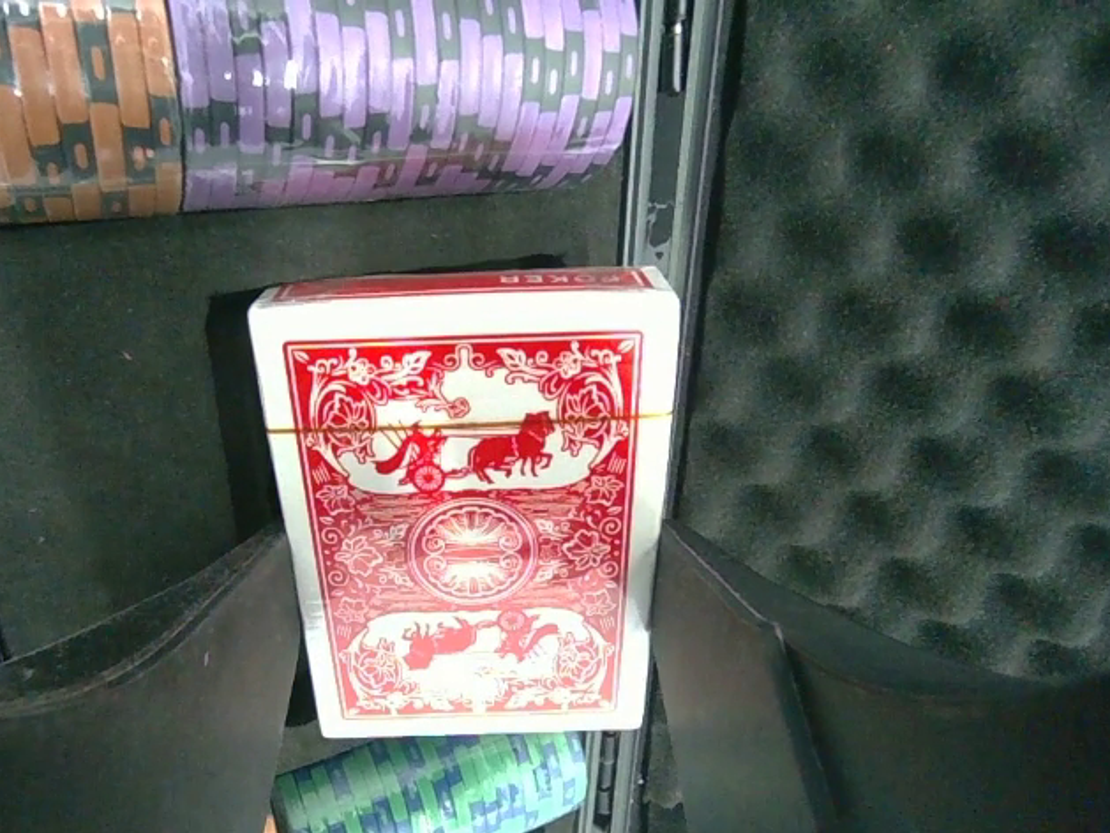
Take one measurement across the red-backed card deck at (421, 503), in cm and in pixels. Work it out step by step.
Physical size ≈ 6.3 cm
Edges: (283, 508), (662, 497)
Size in pixels = √((662 − 283)² + (508 − 497)²) = 379 px
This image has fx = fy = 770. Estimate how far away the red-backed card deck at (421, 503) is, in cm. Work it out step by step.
Distance from the camera = focal length × physical size ÷ size in pixels = 770 × 6.3 ÷ 379 = 12.8 cm
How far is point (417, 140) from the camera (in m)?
0.109
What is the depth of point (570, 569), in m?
0.134
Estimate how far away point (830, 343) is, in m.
0.165
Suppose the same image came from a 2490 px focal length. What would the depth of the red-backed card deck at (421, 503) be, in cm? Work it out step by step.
Distance from the camera = focal length × physical size ÷ size in pixels = 2490 × 6.3 ÷ 379 = 41.4 cm
